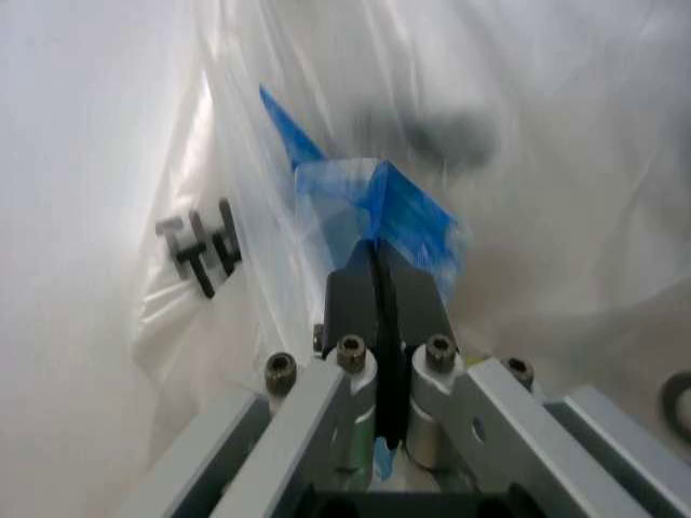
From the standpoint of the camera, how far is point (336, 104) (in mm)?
199

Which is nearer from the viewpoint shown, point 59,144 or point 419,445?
point 419,445

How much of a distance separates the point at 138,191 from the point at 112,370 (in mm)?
98

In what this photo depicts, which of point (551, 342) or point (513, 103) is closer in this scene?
point (513, 103)

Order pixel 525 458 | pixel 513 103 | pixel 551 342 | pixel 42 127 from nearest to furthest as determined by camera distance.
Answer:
1. pixel 525 458
2. pixel 42 127
3. pixel 513 103
4. pixel 551 342

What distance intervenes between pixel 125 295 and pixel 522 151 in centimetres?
25.6

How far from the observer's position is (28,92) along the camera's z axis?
162 mm

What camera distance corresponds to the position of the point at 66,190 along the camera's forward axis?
182mm

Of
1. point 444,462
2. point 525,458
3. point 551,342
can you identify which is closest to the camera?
point 525,458

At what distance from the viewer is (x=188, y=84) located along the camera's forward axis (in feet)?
0.600

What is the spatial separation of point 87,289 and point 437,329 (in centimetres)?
20.5

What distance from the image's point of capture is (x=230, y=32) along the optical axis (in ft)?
0.553

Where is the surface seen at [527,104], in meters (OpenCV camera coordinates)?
(0.115, -0.073, 0.219)

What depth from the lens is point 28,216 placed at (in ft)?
0.588

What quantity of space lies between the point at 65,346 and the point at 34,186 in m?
0.077

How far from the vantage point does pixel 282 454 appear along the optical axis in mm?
61

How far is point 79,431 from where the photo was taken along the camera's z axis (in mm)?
236

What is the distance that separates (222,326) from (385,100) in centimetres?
14.0

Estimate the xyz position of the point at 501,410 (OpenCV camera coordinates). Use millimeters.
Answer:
(30, 21, 66)

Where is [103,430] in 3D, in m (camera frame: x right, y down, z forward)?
(-0.168, 0.089, 0.243)

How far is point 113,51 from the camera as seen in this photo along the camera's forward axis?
16.8 cm

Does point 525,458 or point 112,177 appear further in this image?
point 112,177

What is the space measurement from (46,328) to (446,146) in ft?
0.824
